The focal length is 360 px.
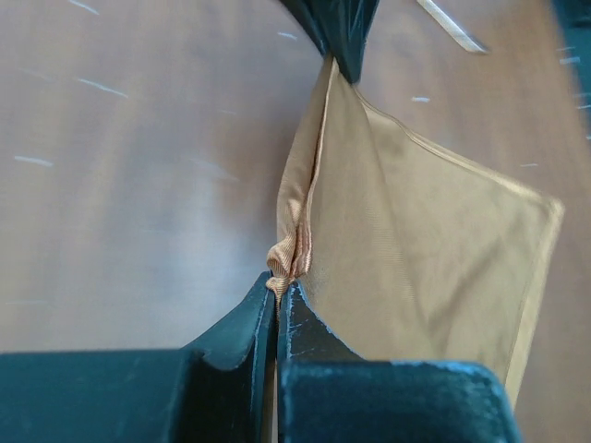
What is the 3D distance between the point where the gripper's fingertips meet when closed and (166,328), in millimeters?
140

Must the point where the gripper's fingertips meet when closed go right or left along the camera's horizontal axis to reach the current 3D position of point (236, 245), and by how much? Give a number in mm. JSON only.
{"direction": "left", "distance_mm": 41}

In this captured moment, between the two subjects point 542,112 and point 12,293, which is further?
point 542,112

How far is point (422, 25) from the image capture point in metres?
0.367

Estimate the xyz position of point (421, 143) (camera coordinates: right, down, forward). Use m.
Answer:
(0.105, -0.071, 0.313)

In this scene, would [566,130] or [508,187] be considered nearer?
[508,187]

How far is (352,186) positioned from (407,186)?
6.3cm

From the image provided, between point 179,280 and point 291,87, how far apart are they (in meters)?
0.196

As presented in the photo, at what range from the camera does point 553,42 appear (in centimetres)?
37.1

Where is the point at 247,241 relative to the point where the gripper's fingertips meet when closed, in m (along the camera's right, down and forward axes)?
(-0.033, -0.012, 0.126)

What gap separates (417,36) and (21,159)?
0.377 meters

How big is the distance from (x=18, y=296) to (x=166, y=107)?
183mm

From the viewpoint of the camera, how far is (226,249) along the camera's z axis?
0.271m

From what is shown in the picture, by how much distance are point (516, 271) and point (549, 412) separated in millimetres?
98

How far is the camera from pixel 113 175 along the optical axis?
0.938 feet

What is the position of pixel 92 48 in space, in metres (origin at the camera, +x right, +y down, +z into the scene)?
(-0.193, -0.163, 0.329)

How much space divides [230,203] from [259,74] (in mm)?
132

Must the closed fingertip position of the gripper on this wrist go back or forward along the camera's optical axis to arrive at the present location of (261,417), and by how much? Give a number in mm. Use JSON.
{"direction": "back", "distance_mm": 78}

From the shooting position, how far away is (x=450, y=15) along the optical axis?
1.232 feet

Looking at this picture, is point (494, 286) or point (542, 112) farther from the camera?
point (542, 112)

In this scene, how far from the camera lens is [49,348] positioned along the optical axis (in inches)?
9.40

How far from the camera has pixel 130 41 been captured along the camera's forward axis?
0.335 meters

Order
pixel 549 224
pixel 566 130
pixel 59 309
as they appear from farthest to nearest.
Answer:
pixel 566 130 → pixel 549 224 → pixel 59 309

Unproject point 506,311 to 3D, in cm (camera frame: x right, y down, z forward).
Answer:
(15.4, 6.5, 26.8)

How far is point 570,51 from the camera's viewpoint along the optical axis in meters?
0.368

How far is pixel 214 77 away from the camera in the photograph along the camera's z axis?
0.327 meters

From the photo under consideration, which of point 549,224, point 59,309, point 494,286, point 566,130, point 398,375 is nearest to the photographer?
point 398,375
